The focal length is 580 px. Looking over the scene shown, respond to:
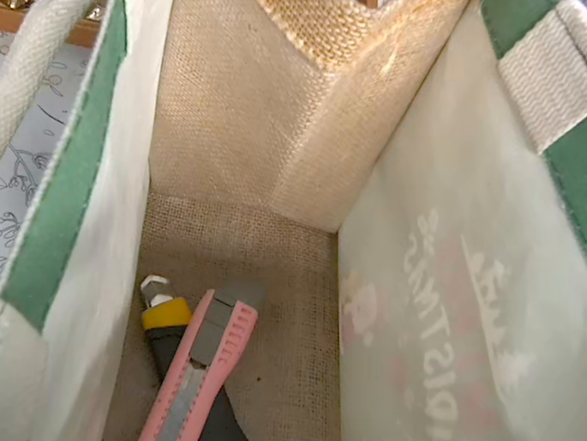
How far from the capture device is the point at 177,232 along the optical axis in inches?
14.51

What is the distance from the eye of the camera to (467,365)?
0.24m

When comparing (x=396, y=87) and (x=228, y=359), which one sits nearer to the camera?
(x=396, y=87)

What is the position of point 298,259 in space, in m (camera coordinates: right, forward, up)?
(0.002, 0.396, -0.024)

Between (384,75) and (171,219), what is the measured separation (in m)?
0.18

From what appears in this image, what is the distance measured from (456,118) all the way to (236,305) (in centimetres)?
15.7

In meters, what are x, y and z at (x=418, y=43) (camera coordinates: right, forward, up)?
(0.051, 0.240, 0.069)

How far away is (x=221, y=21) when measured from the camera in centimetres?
22.4

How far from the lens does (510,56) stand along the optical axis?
0.21 meters

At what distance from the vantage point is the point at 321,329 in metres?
0.38

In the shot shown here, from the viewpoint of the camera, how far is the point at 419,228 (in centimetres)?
27.9

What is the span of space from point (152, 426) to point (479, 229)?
0.618 ft

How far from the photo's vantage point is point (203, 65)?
0.26 m

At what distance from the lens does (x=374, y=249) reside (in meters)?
0.33

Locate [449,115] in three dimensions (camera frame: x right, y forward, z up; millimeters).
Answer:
(65, 250, 43)

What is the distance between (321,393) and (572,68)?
9.37 inches

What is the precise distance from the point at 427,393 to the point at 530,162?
11.0 cm

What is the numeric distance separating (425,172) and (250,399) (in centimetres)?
16.9

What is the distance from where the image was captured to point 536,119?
7.98 inches
